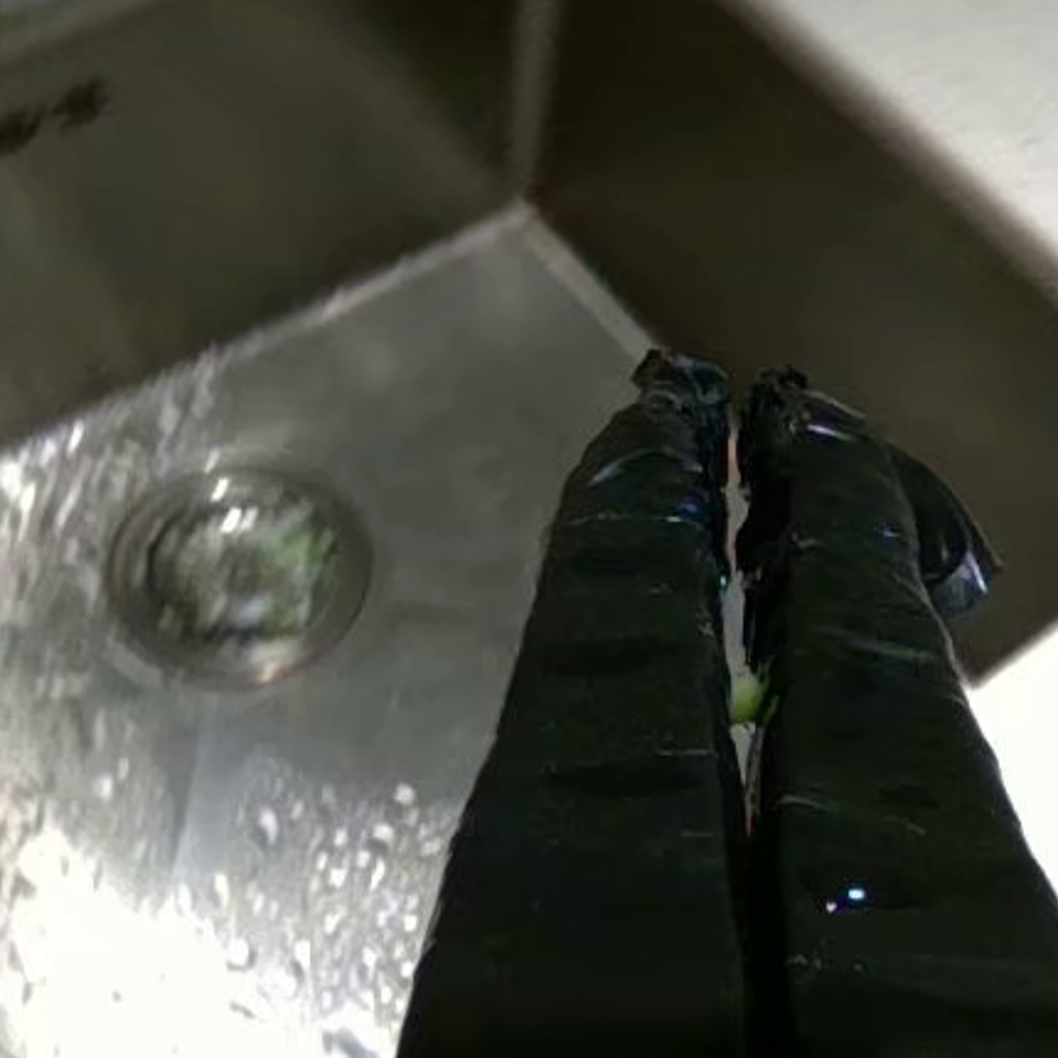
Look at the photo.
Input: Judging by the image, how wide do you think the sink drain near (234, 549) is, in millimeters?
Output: 114 millimeters.
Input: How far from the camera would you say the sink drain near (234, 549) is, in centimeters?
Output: 73.1 centimeters.
